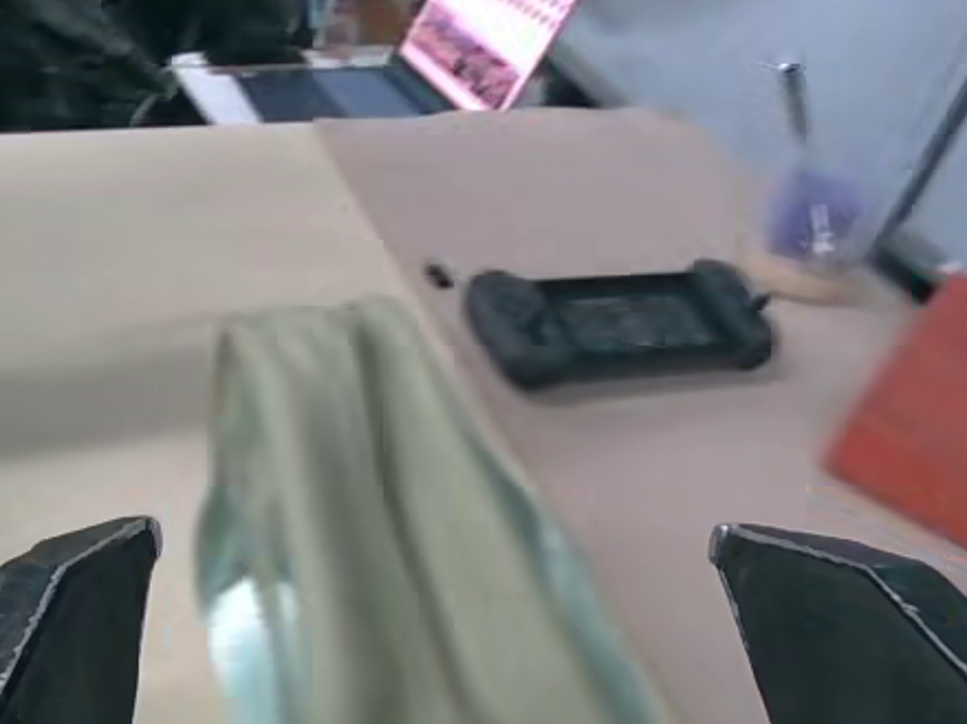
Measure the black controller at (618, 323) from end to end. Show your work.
Physical size ≈ 19.6 cm
Edge pixels: (475, 331), (763, 316)
Size in pixels = sqrt((763 - 475)^2 + (331 - 316)^2) = 288 px
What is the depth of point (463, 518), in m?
0.261
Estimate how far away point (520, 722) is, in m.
0.219
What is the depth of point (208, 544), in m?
0.382
